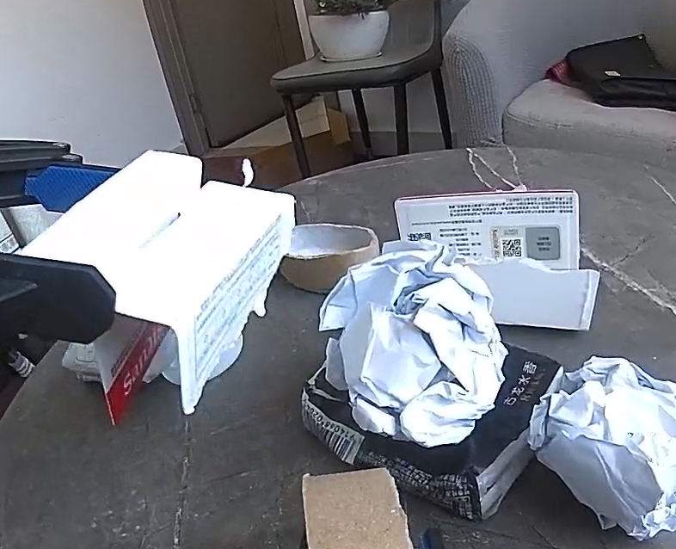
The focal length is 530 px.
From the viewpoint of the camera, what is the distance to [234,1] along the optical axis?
2.388m

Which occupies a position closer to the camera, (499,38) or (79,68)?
(499,38)

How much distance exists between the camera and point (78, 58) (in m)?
1.870

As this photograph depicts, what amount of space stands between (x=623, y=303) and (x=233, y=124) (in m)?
2.575

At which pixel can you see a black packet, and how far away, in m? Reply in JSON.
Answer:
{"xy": [457, 463], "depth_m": 0.129}

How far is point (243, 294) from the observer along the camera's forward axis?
0.142 meters

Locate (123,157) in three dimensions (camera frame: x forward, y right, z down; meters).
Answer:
(2.156, -0.926, -0.550)

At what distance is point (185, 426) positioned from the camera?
0.191 metres

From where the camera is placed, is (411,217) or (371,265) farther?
(411,217)

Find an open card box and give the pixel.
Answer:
[501,255]

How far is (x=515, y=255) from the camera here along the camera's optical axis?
210 mm

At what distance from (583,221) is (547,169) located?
7.8 cm

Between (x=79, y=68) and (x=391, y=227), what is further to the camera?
(x=79, y=68)

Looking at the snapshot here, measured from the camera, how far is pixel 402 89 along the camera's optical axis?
1.282 m

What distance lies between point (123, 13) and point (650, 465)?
2465 mm

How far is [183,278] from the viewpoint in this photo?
121mm

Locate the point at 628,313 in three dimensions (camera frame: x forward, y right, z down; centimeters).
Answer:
(19.8, 12.1, 1.1)

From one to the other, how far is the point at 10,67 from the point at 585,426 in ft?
7.185

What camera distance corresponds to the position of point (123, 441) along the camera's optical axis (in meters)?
0.191
